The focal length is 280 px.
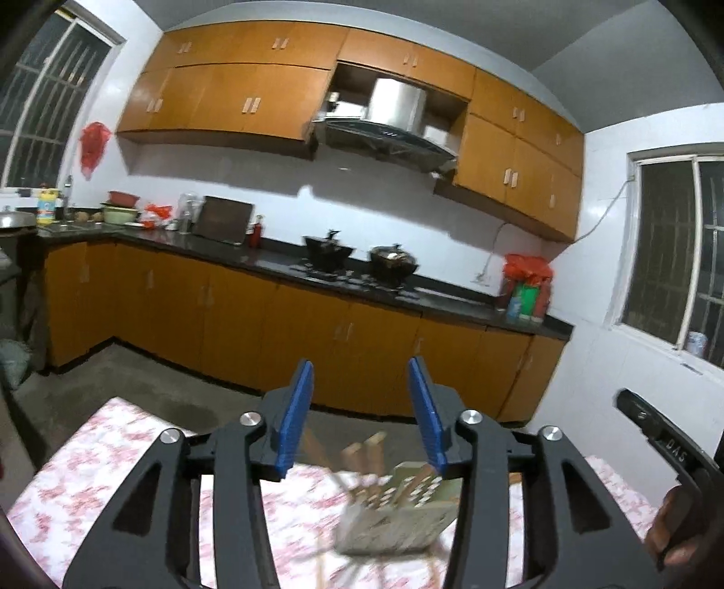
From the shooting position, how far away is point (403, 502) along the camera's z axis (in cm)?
22.2

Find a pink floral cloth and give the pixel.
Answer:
(113, 458)

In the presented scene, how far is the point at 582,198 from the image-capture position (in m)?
1.59

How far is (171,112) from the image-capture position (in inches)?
49.50

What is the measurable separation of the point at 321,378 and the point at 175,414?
834 millimetres

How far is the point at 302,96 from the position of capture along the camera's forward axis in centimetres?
134.1

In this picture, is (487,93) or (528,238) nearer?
(487,93)

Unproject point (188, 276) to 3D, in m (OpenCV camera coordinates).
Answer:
(-0.935, -0.099, 1.304)

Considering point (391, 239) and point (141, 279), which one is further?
point (391, 239)

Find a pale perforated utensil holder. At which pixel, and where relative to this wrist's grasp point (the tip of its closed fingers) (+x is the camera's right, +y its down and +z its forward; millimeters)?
(398,521), offset (41, 212, 97)

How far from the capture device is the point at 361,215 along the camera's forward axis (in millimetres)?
1881

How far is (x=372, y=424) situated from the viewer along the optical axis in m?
1.55

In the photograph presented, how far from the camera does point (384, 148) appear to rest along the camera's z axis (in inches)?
61.74

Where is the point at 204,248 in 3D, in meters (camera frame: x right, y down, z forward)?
(-0.908, -0.268, 1.421)

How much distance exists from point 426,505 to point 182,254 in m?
1.54

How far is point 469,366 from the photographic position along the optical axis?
5.043ft

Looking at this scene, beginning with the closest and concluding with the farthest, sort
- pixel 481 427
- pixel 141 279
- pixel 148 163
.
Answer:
pixel 481 427
pixel 141 279
pixel 148 163

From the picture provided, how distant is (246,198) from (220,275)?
752 millimetres

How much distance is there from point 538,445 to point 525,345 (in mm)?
1811
